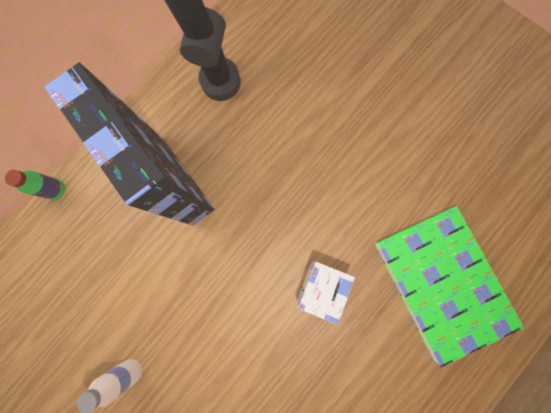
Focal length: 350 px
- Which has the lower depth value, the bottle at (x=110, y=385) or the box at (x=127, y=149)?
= box
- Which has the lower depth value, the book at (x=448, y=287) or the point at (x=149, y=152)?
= point at (x=149, y=152)
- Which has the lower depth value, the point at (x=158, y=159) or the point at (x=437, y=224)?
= point at (x=158, y=159)
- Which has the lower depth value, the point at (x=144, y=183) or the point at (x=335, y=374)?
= point at (x=144, y=183)
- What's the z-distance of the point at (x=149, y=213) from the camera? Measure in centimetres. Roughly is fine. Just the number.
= 71
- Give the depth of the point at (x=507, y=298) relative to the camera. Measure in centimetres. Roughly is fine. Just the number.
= 66
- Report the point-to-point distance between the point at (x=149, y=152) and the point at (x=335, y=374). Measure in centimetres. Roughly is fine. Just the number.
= 52
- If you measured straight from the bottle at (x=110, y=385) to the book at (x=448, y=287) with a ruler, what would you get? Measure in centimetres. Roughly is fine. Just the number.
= 61
